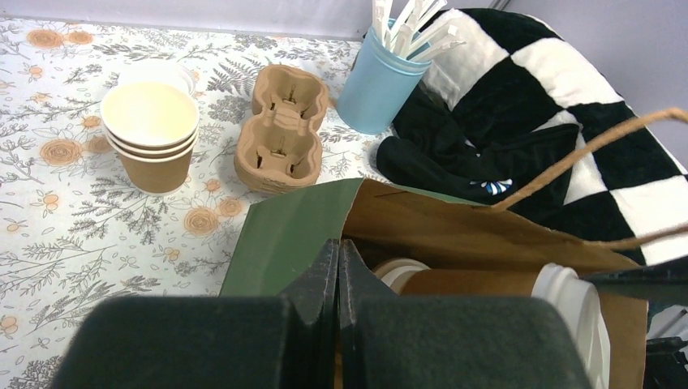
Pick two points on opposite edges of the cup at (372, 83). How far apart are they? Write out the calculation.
Actual size ≈ 9.8 cm
Edge pixels: (351, 71), (404, 102)
Size in pixels = sqrt((404 - 351)^2 + (102 - 71)^2) = 61 px
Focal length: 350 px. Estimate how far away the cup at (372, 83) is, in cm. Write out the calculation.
Depth = focal length * actual size / size in pixels = 350 * 9.8 / 61 = 56.2 cm
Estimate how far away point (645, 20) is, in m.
0.653
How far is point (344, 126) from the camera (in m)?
0.610
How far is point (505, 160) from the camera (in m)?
0.545
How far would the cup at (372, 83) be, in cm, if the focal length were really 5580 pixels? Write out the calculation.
Depth = focal length * actual size / size in pixels = 5580 * 9.8 / 61 = 896.5 cm
